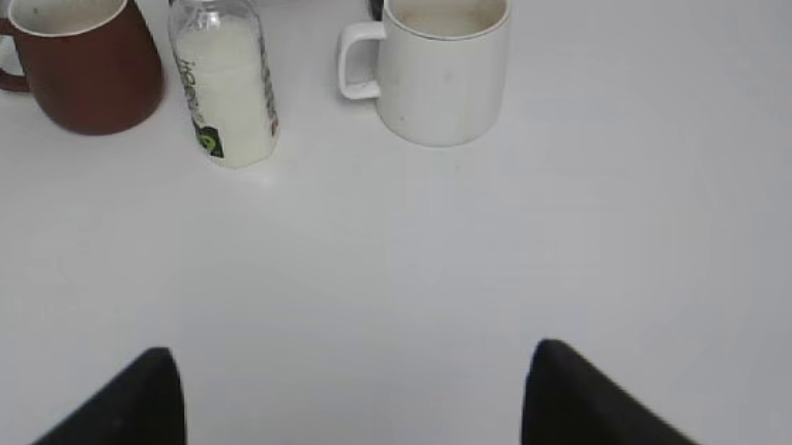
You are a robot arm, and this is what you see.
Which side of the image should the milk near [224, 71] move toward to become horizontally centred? right
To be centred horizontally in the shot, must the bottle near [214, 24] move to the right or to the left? right
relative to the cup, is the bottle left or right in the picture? left
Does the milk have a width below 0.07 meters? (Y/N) Y
